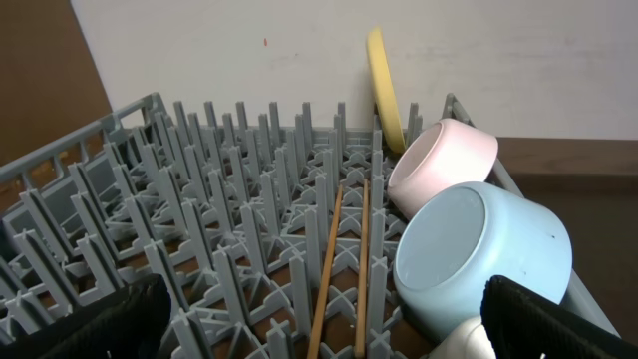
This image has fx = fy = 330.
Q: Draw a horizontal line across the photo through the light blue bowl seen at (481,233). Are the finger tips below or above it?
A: below
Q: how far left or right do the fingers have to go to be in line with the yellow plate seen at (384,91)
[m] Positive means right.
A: 0.075
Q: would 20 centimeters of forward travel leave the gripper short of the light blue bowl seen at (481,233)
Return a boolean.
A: false
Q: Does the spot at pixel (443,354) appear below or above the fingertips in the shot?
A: below
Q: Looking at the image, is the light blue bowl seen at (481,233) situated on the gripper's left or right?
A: right
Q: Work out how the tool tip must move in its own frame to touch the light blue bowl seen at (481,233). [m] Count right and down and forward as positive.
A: 0.095, 0.040, 0.086
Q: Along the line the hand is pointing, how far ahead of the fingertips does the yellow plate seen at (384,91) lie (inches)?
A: 12.8
